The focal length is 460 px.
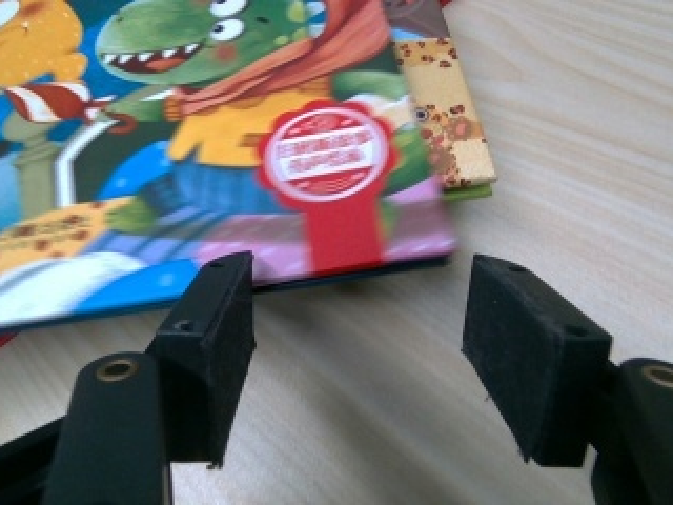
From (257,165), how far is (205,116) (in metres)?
0.029

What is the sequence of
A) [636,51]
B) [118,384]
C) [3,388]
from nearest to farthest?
[118,384] → [3,388] → [636,51]

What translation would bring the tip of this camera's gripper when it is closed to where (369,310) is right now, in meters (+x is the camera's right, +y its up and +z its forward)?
(0.006, -0.011, 0.023)

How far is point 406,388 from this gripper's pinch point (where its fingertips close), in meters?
0.036

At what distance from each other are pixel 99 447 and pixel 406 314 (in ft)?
0.319

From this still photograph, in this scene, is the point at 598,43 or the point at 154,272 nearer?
the point at 154,272

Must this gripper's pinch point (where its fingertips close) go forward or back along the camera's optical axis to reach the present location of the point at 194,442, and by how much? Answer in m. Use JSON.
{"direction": "back", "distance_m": 0.044}

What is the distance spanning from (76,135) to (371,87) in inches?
3.54

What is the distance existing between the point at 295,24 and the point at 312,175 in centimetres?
7.0

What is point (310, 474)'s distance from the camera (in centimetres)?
11.6

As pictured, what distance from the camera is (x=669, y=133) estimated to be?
154mm

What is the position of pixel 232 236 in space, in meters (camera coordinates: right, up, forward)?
(-0.024, 0.004, 0.103)

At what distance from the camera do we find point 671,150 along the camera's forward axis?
151mm

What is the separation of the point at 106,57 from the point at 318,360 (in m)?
0.129

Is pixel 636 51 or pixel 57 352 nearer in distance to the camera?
pixel 57 352

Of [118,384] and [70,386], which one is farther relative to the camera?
[70,386]

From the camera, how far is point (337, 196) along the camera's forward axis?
10.4cm

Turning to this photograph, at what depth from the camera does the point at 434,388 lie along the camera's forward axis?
0.123m

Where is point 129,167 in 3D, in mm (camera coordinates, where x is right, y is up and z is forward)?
(-57, 24, 124)

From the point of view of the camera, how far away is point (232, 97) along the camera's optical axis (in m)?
0.132

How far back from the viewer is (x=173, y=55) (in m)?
0.151

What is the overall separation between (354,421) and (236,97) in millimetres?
97

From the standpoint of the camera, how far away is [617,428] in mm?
64

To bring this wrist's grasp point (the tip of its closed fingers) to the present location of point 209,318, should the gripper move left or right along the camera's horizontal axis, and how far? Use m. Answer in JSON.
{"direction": "left", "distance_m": 0.023}

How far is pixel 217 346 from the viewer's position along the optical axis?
0.069 m

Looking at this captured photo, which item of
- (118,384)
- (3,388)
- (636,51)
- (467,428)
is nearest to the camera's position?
(118,384)

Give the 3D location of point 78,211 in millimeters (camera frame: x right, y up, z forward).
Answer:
(-68, 11, 116)
